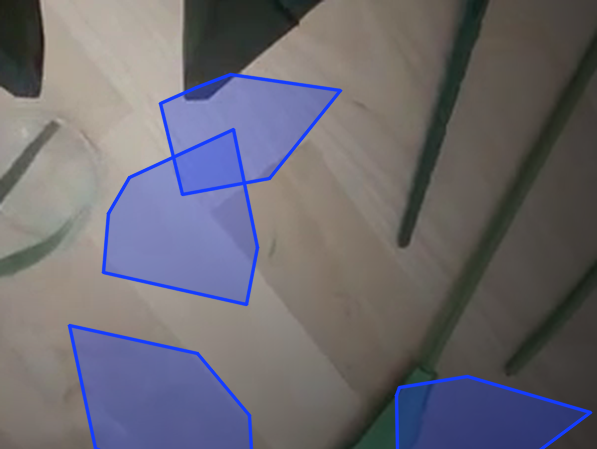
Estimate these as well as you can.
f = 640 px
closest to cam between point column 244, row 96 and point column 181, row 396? Point column 244, row 96.
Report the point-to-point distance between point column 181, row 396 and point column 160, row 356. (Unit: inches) 0.9 inches.
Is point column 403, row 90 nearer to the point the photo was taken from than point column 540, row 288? Yes.
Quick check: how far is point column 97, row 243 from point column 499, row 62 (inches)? 6.6 inches.
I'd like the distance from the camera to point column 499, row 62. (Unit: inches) 9.9 inches.
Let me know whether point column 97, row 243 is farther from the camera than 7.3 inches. Yes.
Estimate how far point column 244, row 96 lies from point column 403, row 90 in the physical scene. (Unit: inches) 2.3 inches.
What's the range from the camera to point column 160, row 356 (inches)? 10.9 inches.
